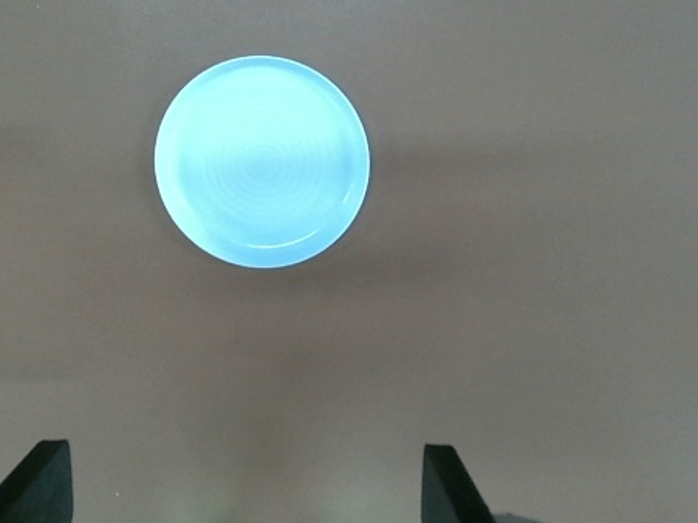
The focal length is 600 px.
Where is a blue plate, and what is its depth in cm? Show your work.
Location: (260, 146)
Edges: (155, 161), (369, 161)
Size in the image = 369 - 155 = 214 px
Actual size ~ 18.3 cm
Distance from the camera = focal length * actual size / size in the image = 600 * 18.3 / 214 = 51.3 cm
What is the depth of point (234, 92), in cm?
50.4
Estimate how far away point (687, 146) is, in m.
0.52
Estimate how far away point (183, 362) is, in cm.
59.3
